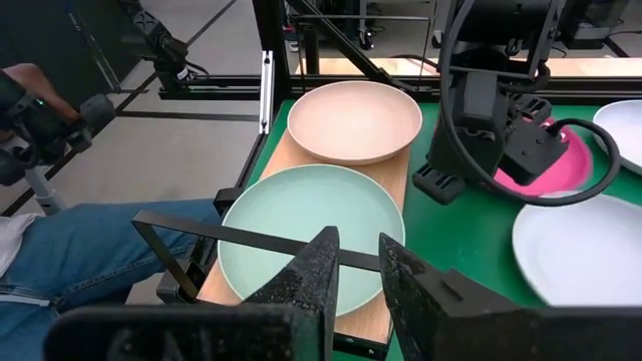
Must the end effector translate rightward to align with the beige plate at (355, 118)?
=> yes
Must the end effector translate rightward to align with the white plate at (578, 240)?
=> yes
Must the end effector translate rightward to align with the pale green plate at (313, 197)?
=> no
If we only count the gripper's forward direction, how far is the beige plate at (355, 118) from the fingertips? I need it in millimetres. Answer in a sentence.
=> Depth-wise, along the approach, the beige plate at (355, 118) lies in front of the fingers by 428 millimetres.
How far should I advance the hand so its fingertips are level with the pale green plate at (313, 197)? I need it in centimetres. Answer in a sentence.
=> The remaining forward travel before the fingers are even with the pale green plate at (313, 197) is 27.7 centimetres.
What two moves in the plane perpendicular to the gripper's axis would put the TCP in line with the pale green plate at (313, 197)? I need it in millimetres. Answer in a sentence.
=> To line the gripper up with the pale green plate at (313, 197) in its own frame, it should move 23 millimetres to the left and 103 millimetres down.
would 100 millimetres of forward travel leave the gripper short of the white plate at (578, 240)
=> yes
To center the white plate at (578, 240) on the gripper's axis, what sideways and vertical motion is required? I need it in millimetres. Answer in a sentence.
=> To center the white plate at (578, 240) on the tool axis, the gripper moves 291 millimetres to the right and 141 millimetres down.
